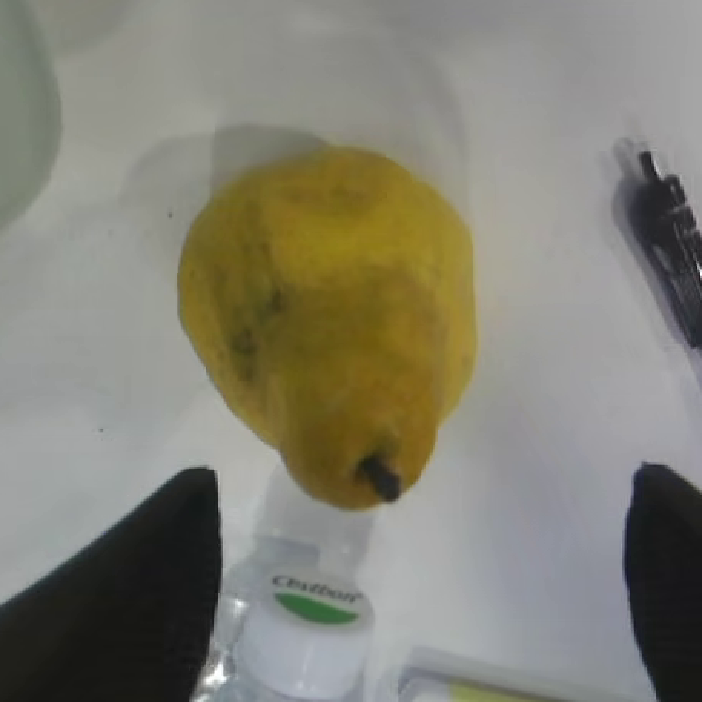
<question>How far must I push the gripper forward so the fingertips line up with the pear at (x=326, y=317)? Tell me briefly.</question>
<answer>About 27 millimeters, forward only.</answer>
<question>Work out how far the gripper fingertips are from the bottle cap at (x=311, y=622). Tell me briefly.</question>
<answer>That's about 80 millimeters.</answer>
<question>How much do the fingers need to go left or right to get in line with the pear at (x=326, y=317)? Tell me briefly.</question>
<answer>I'd say 18 millimeters to the left.</answer>
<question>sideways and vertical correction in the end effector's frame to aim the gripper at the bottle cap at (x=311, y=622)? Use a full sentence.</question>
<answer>Move the gripper 27 millimeters to the left and 61 millimeters down.</answer>
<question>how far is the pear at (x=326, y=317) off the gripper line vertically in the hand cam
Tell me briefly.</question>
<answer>You need 24 millimeters up.</answer>
